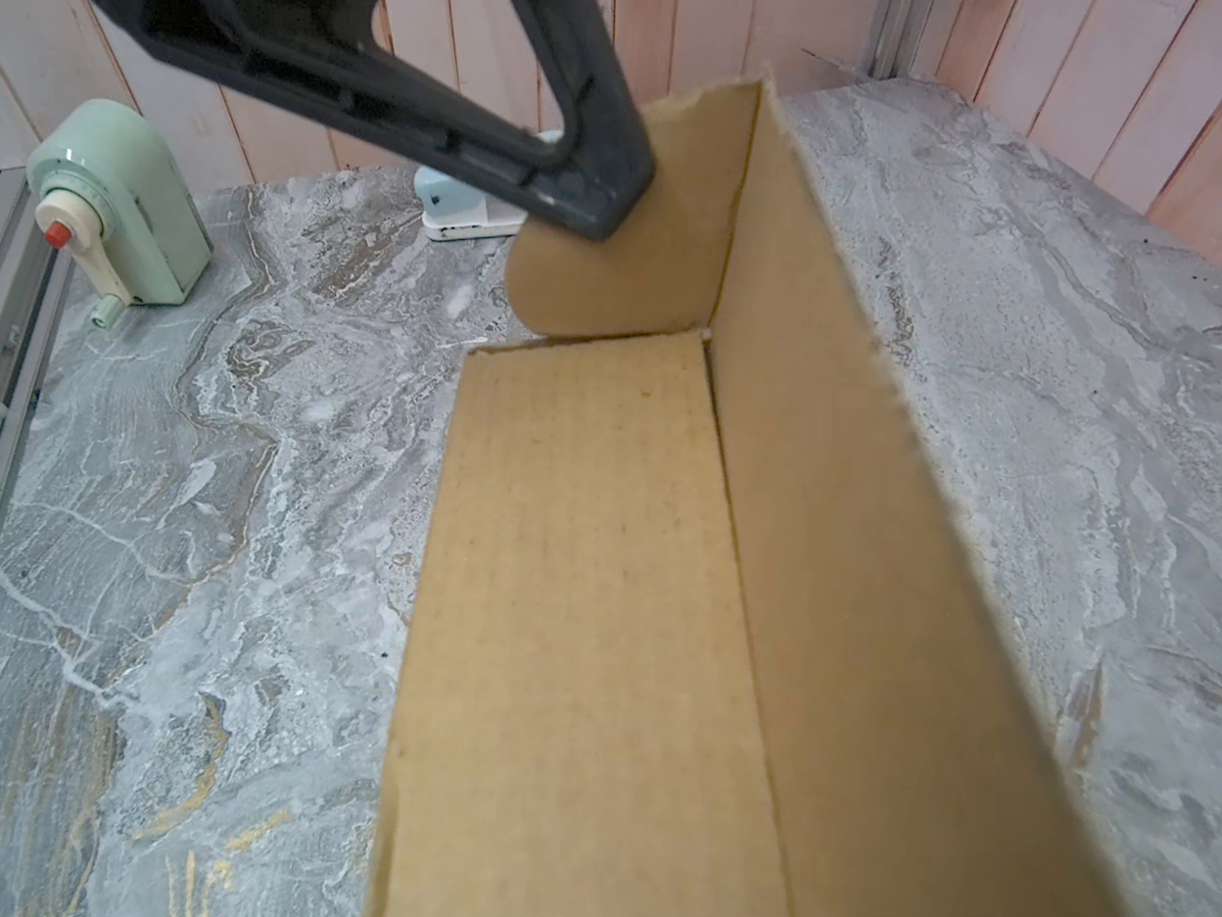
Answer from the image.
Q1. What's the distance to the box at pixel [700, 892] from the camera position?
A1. 6.8 cm from the camera.

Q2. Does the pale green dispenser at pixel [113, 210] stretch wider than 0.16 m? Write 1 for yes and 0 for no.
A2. 0

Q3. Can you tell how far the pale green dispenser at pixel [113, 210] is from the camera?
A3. I'd say 36.4 cm.

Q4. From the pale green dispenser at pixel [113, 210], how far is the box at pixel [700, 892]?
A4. Best guess: 45.3 cm.

